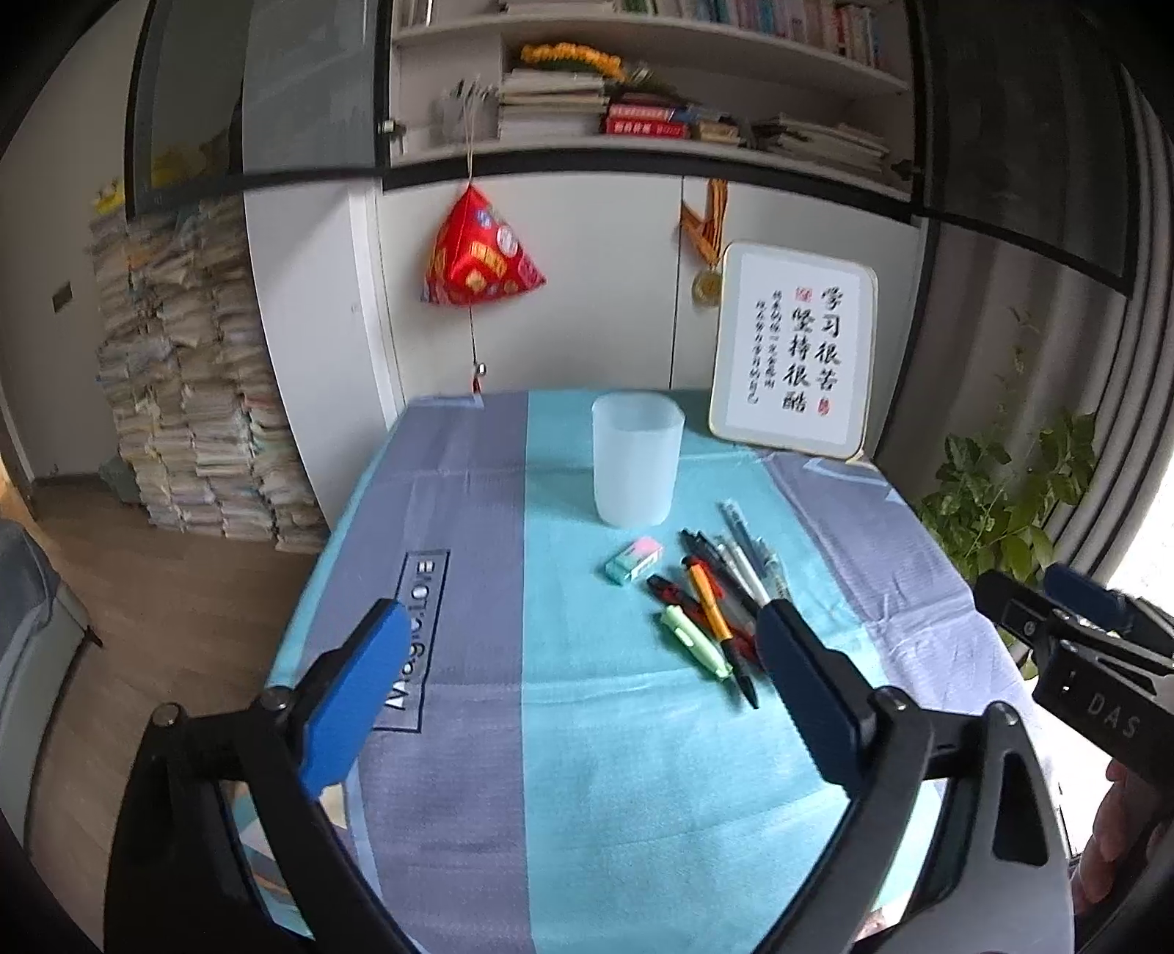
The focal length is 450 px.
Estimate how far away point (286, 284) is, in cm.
60.3
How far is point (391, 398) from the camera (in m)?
0.796
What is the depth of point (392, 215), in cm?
61.1
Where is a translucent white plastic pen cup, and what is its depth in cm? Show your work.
Pixel: (625, 488)
Opposite edges: (638, 392), (638, 525)
Size in the image = 525 - 392 = 133 px
Physical size ≈ 11.2 cm
Distance from the camera = focal length × physical size / size in the image = 450 × 11.2 / 133 = 37.9 cm
